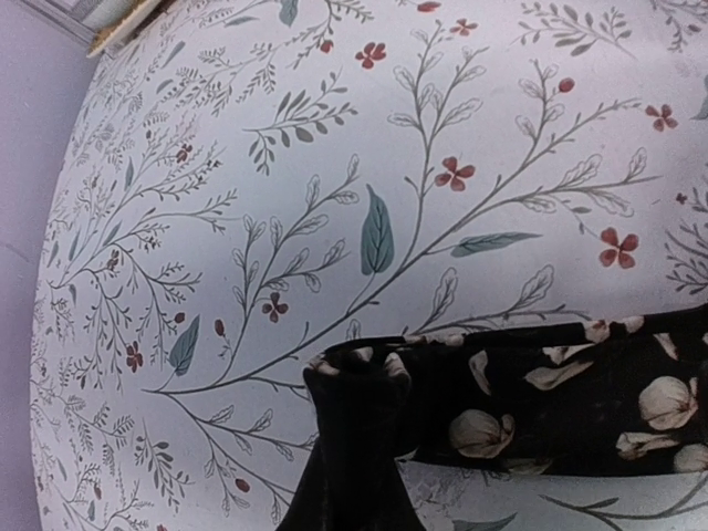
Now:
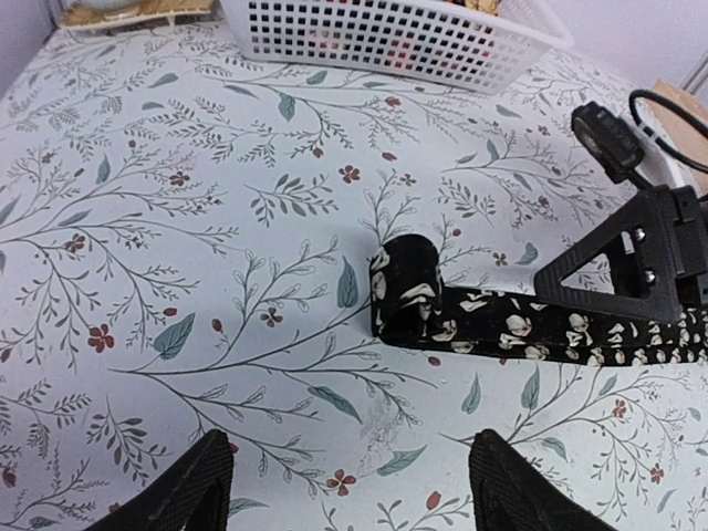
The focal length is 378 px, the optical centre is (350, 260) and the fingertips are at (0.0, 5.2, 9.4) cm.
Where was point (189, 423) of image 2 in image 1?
[204, 450]
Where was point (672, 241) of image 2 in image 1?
out of view
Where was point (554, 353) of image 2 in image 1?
out of view
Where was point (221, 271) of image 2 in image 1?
[221, 254]
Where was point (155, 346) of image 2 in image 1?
[170, 361]
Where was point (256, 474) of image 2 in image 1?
[269, 521]
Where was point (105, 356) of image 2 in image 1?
[138, 376]
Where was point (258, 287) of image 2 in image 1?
[258, 265]
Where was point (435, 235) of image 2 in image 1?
[526, 100]
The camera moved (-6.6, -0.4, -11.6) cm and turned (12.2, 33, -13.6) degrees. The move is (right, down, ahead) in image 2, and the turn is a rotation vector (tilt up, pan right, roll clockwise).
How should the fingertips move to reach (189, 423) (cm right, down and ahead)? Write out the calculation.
In image 1: (204, 450)
Lens distortion: noticeable, but triangulation still works here
Without the rotation = (204, 450) rotated by (-12.2, -33, 13.6) degrees = (-389, 649)
Parallax in x = -389 - 189 = -578 px
Pixels from centre = -389 - 350 = -739 px
Depth = (focal length * move right - pixels from centre * move ahead) / parallax = (378 * (-6.6) - (-739) * (-11.6)) / (-578) = (-2494.8 - 8572.4) / (-578) = -11067.2 / (-578) = 19.1 cm
Right of the camera: about -9.3 cm
Down from the camera: about 9.5 cm
From the fingertips = (right, down, depth) - fingertips = (-9.3, 9.5, 19.1) - (0.0, 5.2, 9.4) = (-9.3, 4.3, 9.7) cm
Between the fingers? no
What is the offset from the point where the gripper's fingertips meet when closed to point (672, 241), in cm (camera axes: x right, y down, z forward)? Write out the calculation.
In image 1: out of view, so can't triangulate
Depth: about 13.5 cm
Right of the camera: about 15.3 cm
Down from the camera: about -0.9 cm
From the fingertips = (right, down, depth) - fingertips = (15.3, -0.9, 13.5) - (0.0, 5.2, 9.4) = (15.3, -6.1, 4.1) cm
Between the fingers? no
